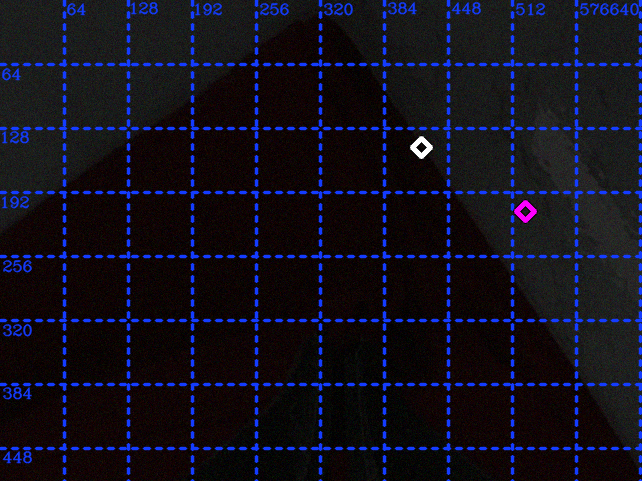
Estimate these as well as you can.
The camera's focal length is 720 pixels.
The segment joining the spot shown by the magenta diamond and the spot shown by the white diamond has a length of 3.5 cm.
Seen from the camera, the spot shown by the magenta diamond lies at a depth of 20.4 cm.
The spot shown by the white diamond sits 20.3 cm from the camera.
